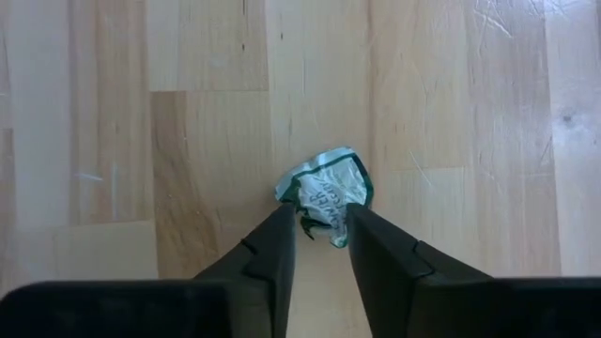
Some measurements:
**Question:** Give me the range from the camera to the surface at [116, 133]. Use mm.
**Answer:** Approximately 108 mm.

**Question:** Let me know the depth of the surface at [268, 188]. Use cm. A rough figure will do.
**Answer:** Approximately 12 cm.

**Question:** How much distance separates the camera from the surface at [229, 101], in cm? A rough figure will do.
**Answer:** Approximately 12 cm.

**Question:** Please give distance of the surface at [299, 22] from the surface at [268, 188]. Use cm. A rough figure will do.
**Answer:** Approximately 7 cm.

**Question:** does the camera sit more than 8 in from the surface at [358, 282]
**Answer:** No.

